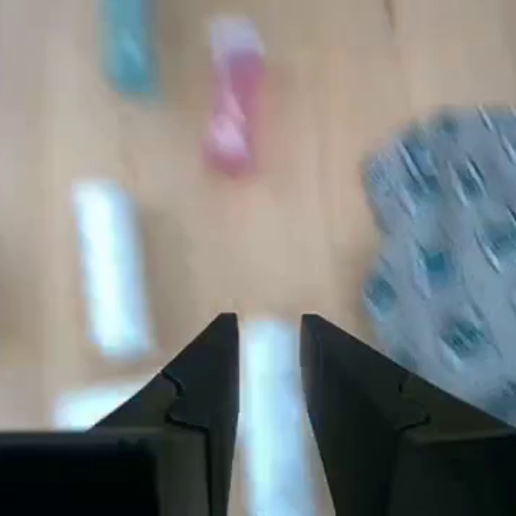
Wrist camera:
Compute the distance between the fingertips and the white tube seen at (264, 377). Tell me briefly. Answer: About 99 millimeters straight-line.
